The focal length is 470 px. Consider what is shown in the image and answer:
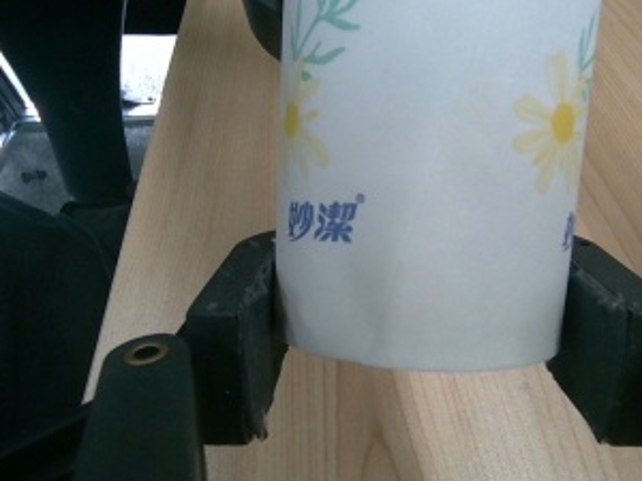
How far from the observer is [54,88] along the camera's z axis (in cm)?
40.0

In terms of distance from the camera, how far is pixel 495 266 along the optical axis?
6.3 centimetres

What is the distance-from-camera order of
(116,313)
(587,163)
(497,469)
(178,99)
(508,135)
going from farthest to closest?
(178,99), (587,163), (116,313), (497,469), (508,135)

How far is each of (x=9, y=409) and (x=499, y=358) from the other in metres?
0.23

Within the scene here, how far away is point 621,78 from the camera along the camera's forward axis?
0.27 m

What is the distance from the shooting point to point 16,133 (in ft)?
3.92

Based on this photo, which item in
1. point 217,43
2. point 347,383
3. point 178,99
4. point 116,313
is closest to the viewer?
point 347,383

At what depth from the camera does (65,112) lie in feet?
1.37

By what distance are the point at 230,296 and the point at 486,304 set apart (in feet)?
0.12

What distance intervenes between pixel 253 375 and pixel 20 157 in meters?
1.28

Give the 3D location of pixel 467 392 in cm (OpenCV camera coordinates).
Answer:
(5.3, 5.4, 16.2)

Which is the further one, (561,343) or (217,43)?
(217,43)

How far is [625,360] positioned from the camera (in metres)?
0.06

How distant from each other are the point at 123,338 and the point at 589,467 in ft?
0.56

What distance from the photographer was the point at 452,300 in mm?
63

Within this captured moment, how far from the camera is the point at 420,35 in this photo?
5.9 cm

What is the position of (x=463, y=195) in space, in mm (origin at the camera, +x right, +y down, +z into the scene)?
(19, -6, 62)

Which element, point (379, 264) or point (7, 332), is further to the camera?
point (7, 332)

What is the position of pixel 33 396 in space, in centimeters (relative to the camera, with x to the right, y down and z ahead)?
(-12.8, 7.0, 22.3)

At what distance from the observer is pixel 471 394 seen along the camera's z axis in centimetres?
16.1

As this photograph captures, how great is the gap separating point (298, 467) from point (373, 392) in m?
0.04

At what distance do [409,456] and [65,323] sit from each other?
193 mm

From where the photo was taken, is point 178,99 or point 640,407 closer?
point 640,407
